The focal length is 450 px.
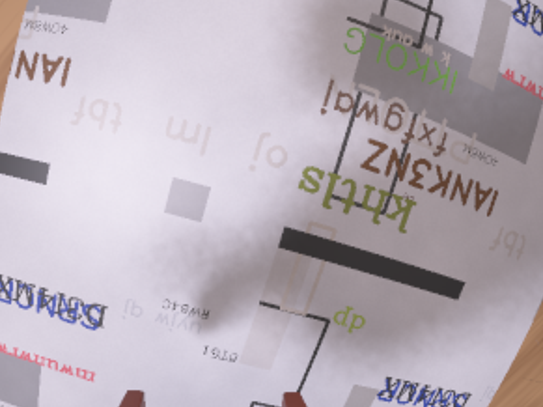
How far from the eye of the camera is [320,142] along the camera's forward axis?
13.7 centimetres

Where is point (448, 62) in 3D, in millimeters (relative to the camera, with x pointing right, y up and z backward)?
(59, 47, -136)

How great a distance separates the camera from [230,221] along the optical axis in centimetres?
13.9

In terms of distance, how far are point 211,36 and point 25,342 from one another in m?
0.125

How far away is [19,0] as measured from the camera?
0.391 feet

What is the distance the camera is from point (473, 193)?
0.144 m

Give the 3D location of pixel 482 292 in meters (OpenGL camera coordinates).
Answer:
(0.079, -0.030, -0.152)

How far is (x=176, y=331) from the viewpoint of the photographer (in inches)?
5.68

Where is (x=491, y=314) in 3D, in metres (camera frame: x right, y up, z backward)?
(0.086, -0.039, -0.154)

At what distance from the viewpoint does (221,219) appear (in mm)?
139

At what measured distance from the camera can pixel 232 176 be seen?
5.37 inches

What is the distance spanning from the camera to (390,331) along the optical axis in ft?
0.496

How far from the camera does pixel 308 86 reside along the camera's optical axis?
0.133 meters
